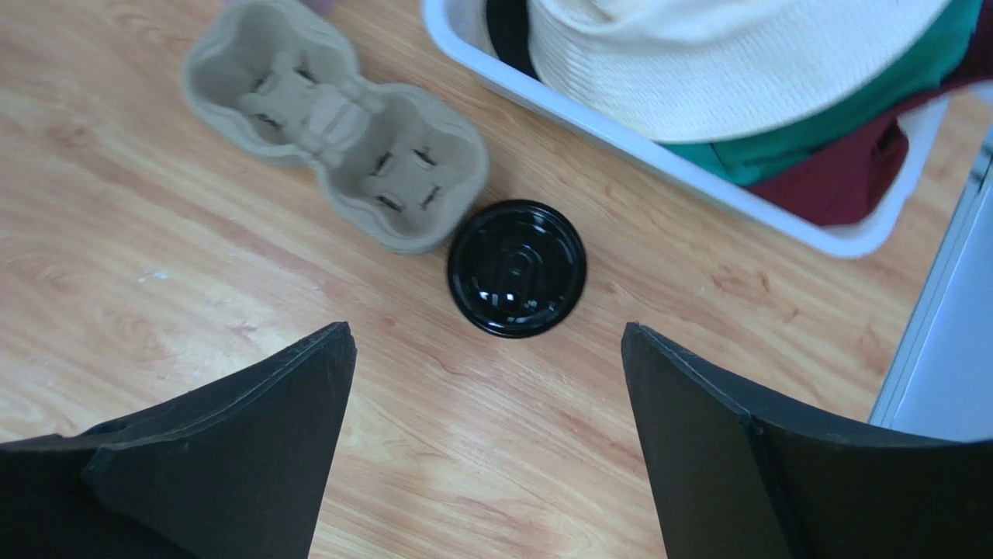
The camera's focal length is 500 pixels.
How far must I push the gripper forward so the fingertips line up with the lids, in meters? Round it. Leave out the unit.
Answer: 0.14
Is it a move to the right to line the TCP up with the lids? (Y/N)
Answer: Y
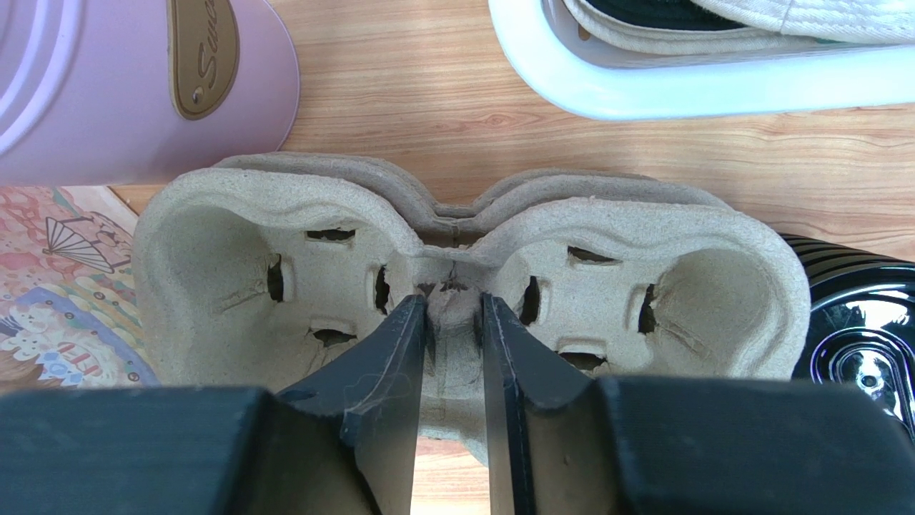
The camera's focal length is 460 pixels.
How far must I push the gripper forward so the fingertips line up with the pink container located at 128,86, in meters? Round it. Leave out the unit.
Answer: 0.04
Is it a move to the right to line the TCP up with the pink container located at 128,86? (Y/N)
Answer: N
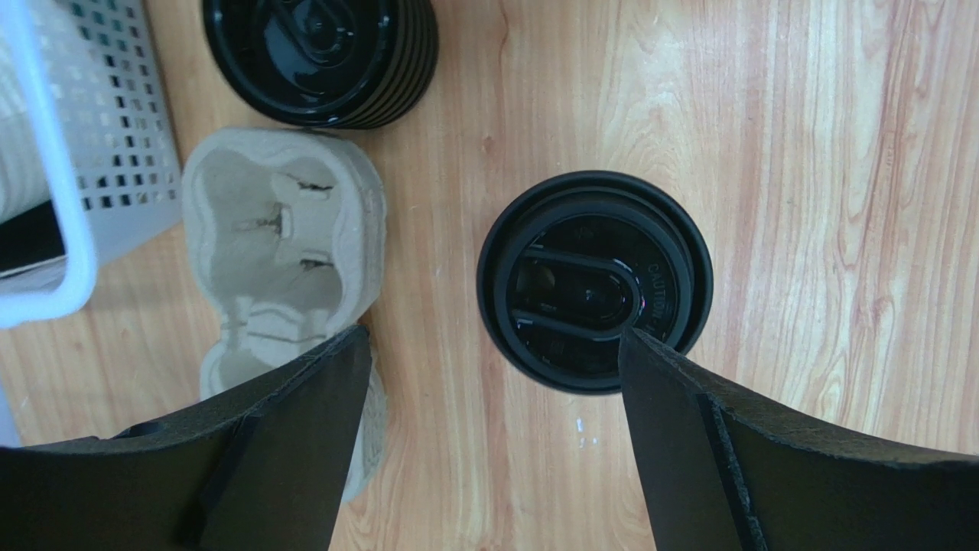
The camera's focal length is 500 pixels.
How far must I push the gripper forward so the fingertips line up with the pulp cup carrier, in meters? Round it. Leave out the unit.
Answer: 0.13
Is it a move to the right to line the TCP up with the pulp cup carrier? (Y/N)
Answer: N
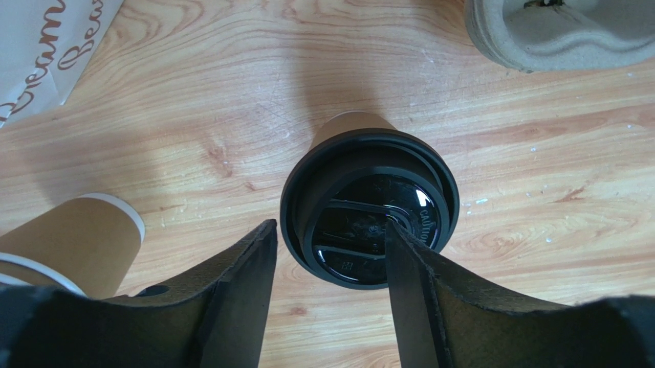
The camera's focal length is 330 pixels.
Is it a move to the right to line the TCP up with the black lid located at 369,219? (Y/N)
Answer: Y
